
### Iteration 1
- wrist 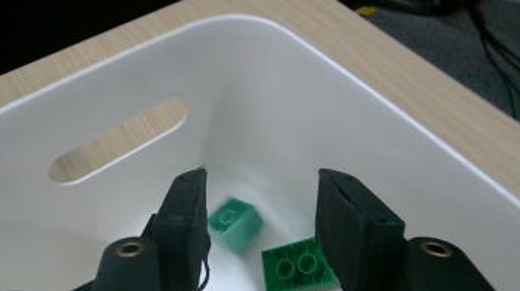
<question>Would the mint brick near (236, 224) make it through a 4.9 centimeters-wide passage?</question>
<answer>Yep</answer>

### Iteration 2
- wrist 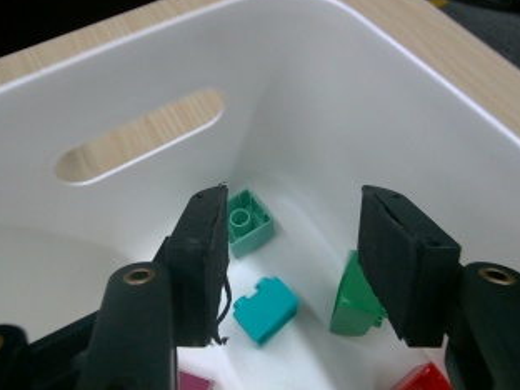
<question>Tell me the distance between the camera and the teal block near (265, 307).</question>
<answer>19.6 centimeters</answer>
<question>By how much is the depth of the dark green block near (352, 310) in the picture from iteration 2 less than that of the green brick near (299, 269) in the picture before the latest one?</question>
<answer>3.5 centimeters</answer>
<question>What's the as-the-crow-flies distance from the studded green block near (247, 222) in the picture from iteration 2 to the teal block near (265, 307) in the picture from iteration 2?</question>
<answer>5.4 centimeters</answer>
